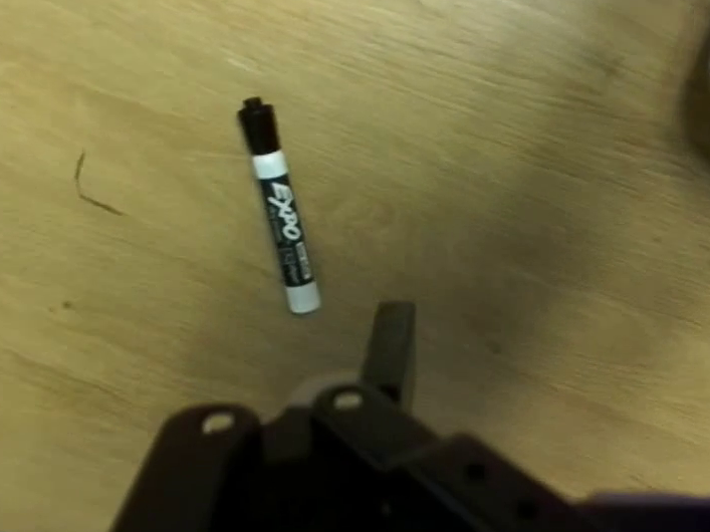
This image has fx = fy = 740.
- How far does the table seen at column 615, row 333 lie from the point of view of this shot? Use a full sentence. If it isn't there, say can't see it.
- The estimated depth of the table seen at column 615, row 333 from the camera is 42.9 centimeters.
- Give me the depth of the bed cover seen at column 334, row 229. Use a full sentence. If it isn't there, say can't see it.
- can't see it
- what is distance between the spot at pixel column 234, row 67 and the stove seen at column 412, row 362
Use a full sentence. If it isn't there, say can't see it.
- can't see it
- I need the actual distance from the spot at pixel column 430, row 330 to the spot at pixel column 180, row 261, not the on-screen one. Use a full sentence.
- From the spot at pixel column 430, row 330 to the spot at pixel column 180, row 261 it is 15.1 centimeters.
- Report the depth value at the spot at pixel column 676, row 304. Use a full sentence.
- The range from the camera to the spot at pixel column 676, row 304 is 41.6 centimeters.
